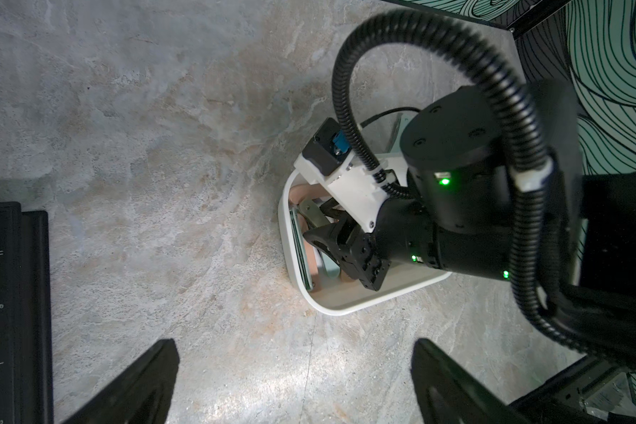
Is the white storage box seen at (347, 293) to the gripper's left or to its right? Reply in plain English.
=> Looks like right.
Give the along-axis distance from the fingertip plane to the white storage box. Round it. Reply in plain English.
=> The white storage box: 6 in.
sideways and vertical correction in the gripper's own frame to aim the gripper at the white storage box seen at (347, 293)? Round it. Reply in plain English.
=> Go 3 in right and 5 in down.
